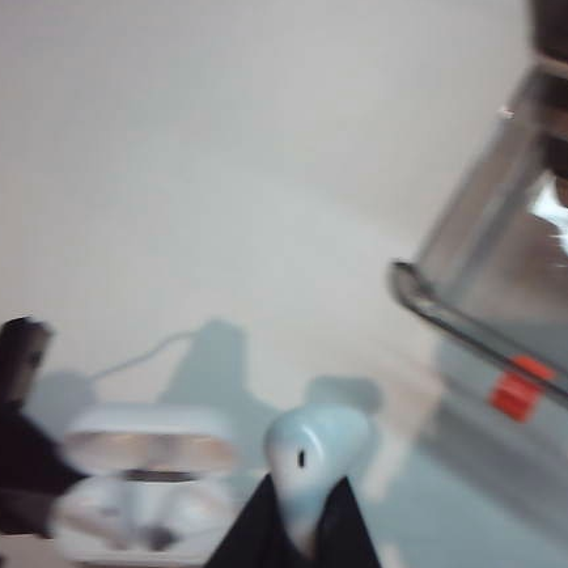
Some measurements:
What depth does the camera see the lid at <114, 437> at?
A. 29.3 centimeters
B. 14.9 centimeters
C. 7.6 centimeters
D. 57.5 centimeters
B
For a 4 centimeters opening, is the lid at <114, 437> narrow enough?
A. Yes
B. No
A
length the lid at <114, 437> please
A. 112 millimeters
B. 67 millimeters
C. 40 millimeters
C
